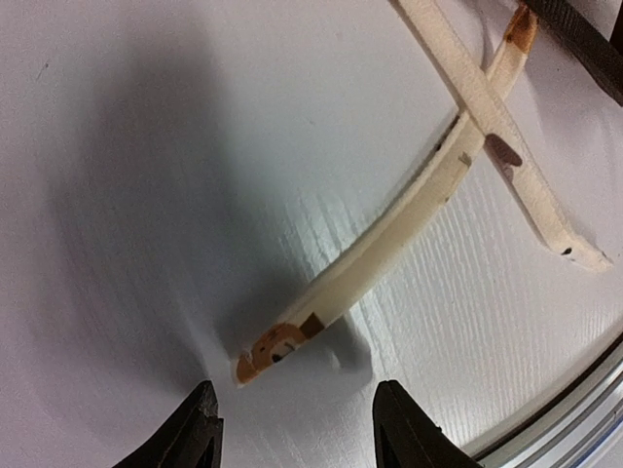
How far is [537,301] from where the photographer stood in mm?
111

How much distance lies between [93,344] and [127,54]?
93mm

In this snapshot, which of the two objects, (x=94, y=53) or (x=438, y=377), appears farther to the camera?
(x=438, y=377)

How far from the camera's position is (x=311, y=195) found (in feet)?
0.308

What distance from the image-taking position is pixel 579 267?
0.113 metres

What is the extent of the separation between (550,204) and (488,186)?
0.036 meters

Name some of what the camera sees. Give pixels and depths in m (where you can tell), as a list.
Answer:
- white counter [146,195]: 0.088 m
- cream ties [375,234]

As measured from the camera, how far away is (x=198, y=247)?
91 millimetres

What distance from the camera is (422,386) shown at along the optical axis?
0.106m

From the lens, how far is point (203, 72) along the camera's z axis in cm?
8.6

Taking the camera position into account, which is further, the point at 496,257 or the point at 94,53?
the point at 496,257

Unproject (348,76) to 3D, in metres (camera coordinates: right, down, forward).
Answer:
(0.014, -0.046, 0.092)

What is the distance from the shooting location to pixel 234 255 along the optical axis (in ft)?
0.305

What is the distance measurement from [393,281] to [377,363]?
0.094 ft

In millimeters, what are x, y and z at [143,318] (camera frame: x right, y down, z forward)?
(-49, 27, 91)

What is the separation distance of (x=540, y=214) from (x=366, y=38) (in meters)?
0.092

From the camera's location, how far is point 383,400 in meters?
0.090
